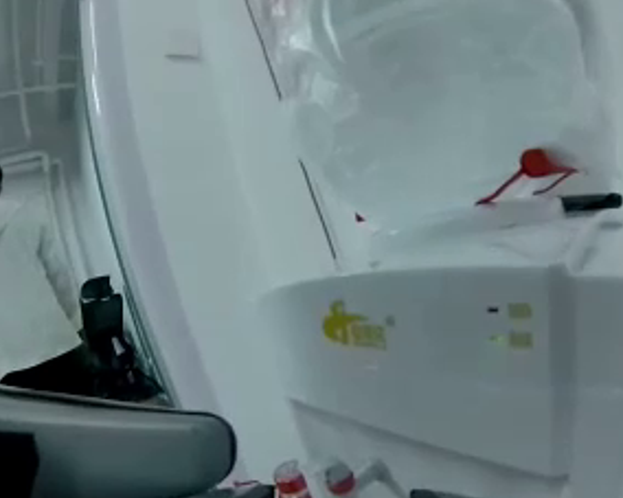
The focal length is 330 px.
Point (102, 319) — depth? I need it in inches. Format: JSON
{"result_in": 98.9}
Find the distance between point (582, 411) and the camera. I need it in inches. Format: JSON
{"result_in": 3.8}
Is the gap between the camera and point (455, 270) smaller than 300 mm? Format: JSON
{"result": true}
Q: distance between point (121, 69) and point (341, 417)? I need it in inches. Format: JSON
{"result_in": 32.7}
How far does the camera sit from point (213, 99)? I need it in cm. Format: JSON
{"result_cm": 78.9}
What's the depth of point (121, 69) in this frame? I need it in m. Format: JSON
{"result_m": 0.682}
